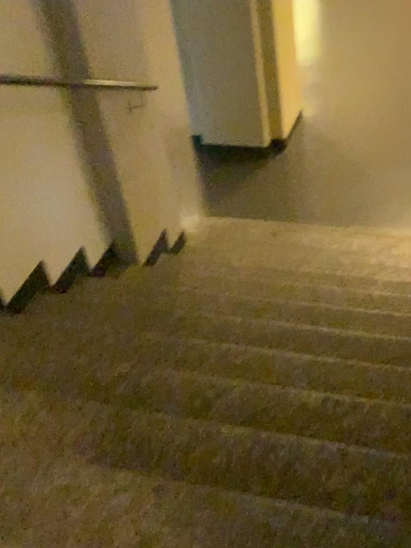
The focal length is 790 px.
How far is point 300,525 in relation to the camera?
1.67 meters

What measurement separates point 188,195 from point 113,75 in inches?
47.0

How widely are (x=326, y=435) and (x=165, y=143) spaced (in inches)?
98.8

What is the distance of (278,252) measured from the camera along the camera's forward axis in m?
4.40

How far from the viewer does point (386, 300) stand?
3.53 m

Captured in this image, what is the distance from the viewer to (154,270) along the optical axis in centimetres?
404

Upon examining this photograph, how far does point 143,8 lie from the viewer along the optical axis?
3847mm

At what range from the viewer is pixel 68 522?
5.66ft

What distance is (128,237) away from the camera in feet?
13.6

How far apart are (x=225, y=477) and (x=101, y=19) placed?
7.67 ft

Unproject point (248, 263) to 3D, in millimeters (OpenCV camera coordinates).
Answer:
(226, -55, 4185)

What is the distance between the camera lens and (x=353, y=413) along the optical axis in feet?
7.63

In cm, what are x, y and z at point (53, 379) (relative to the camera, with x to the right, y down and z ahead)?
(-49, 34, 255)

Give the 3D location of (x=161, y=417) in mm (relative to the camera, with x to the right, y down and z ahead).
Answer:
(-127, 416, 2297)

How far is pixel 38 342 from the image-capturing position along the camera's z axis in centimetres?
288
